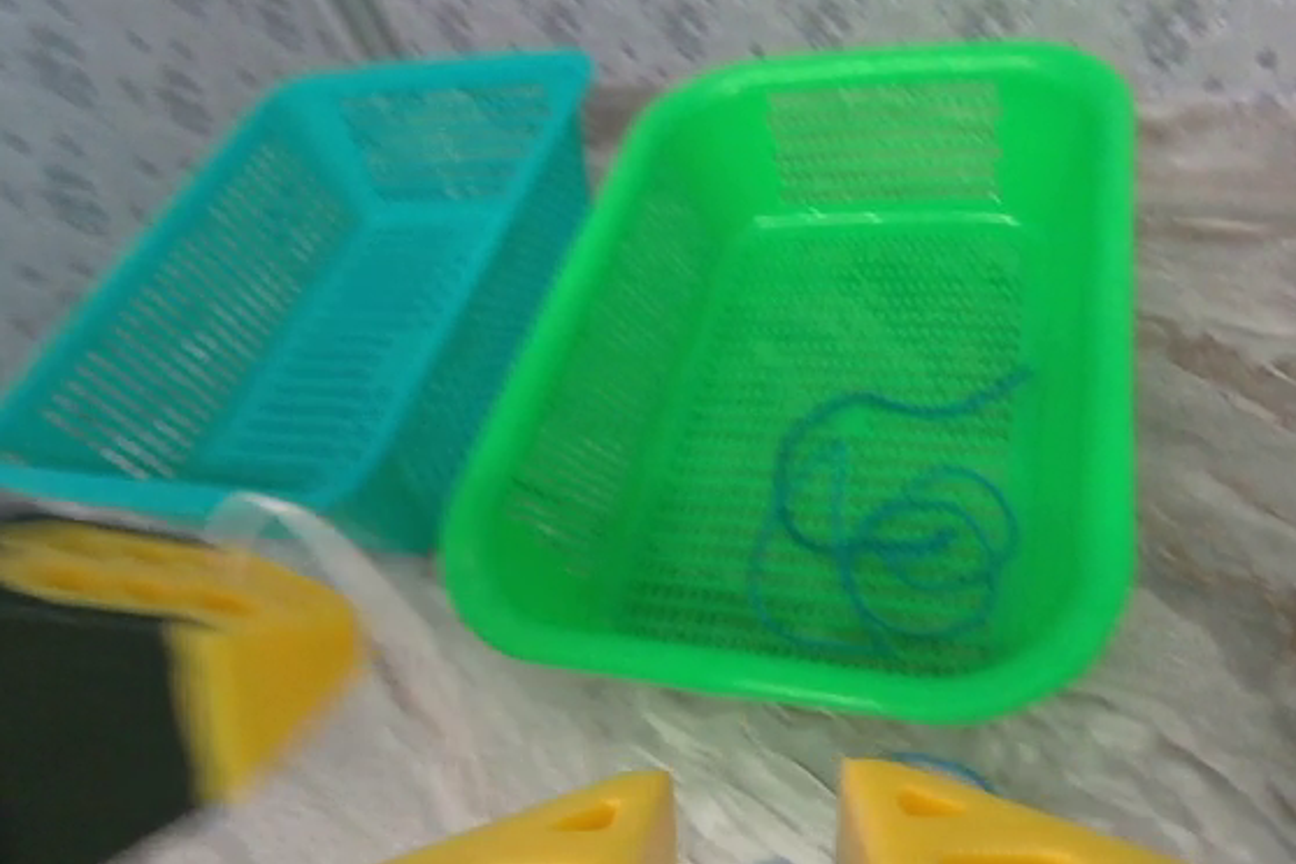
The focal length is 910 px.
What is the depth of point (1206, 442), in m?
0.42
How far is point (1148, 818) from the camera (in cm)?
33.8
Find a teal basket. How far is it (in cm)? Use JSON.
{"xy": [307, 335], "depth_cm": 62.4}
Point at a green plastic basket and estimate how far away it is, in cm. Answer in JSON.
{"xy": [802, 454], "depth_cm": 46.8}
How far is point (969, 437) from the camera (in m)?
0.45
